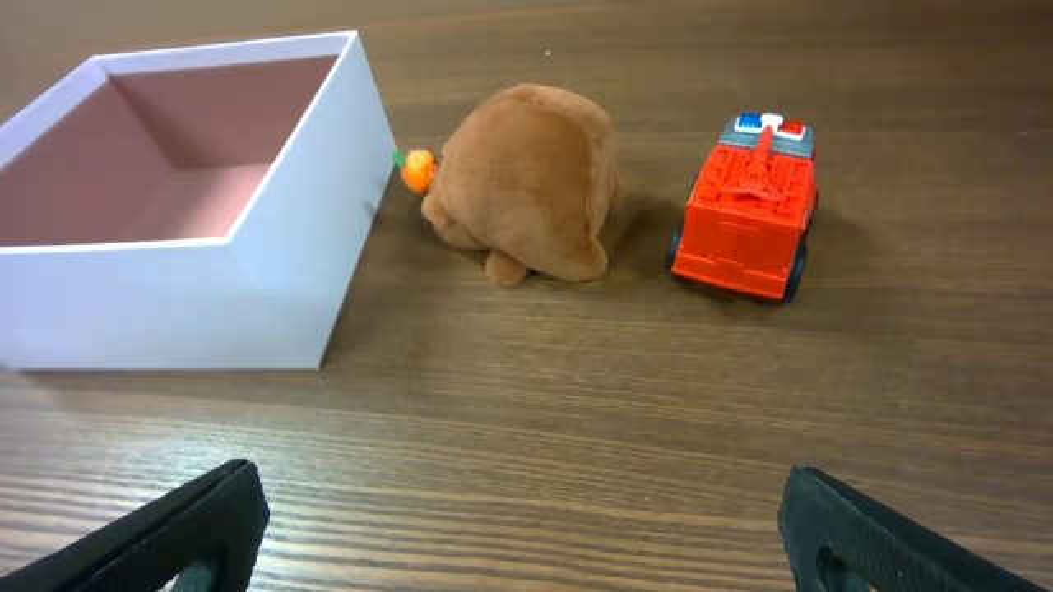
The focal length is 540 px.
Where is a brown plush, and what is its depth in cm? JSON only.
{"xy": [520, 199], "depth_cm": 25.5}
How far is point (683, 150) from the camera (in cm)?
36.3
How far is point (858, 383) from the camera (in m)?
0.24
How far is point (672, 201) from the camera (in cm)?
33.0
